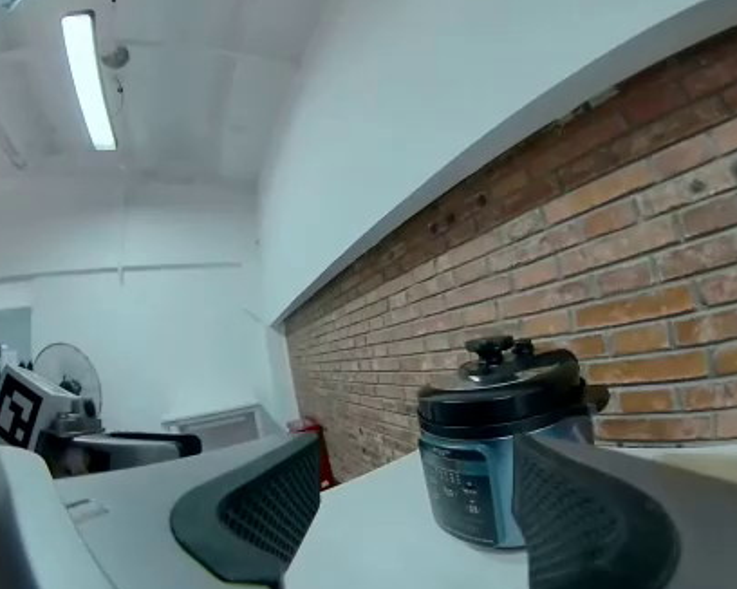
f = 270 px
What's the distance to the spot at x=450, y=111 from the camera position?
54.5cm.
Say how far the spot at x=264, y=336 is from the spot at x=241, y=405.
76.4cm.
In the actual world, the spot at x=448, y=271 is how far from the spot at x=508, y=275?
20.4cm.
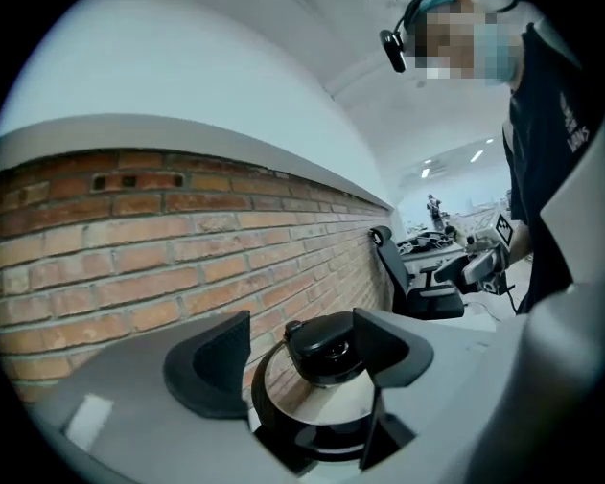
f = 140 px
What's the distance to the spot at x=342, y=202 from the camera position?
93.1cm.
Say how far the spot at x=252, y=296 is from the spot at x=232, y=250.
13.4cm.
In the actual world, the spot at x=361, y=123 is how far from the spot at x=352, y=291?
277.4cm.
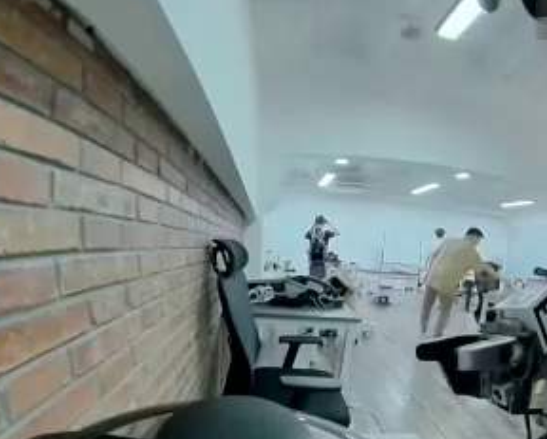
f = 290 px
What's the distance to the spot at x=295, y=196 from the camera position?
576.7cm.
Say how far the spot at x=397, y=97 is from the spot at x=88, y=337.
334.8cm.
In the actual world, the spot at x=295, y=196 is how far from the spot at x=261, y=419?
571.8cm.
